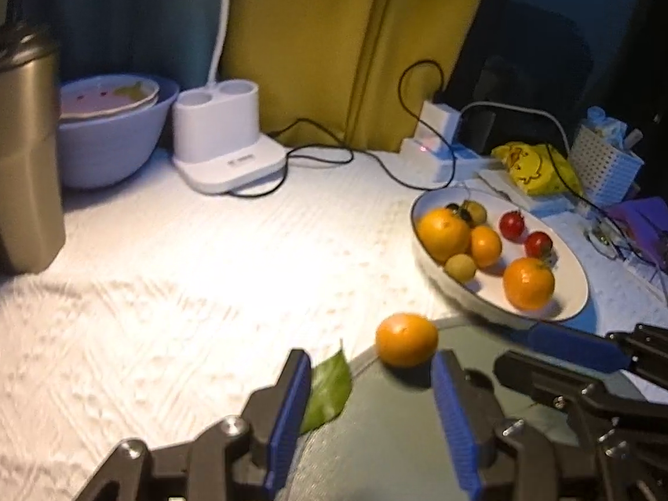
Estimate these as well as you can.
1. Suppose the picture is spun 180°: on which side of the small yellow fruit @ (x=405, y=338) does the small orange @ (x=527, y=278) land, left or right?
Left.
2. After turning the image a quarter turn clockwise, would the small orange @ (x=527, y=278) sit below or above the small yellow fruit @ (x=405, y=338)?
Below.
